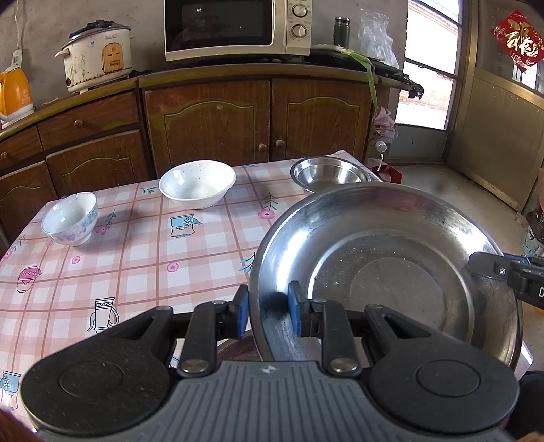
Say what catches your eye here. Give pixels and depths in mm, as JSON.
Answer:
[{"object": "pink checked table", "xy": [135, 265], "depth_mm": 369}, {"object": "small patterned bowl", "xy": [69, 217], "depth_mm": 398}, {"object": "white bowl", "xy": [198, 184], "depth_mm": 529}, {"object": "large metal plate", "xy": [383, 271], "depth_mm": 185}]

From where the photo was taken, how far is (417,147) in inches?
69.80

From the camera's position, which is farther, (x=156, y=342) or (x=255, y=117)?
(x=255, y=117)

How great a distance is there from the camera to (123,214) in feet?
1.541

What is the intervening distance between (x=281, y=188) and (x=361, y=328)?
479 millimetres

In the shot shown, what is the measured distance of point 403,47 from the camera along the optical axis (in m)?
1.060

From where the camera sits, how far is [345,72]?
0.671 metres

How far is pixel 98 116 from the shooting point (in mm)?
564

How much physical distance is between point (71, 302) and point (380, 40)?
1.359 meters

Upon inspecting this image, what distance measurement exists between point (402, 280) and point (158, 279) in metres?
0.323

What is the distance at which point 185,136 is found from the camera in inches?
27.35

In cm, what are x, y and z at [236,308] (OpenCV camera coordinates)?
(-1.5, 3.5, 11.2)

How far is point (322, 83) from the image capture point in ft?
2.267

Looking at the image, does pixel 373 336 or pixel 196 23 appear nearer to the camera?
pixel 373 336

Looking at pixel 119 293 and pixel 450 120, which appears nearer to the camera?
pixel 119 293

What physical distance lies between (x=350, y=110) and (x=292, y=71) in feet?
0.825

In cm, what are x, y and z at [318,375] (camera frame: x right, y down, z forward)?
(1.2, 3.7, 5.7)

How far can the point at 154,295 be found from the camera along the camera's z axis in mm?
328
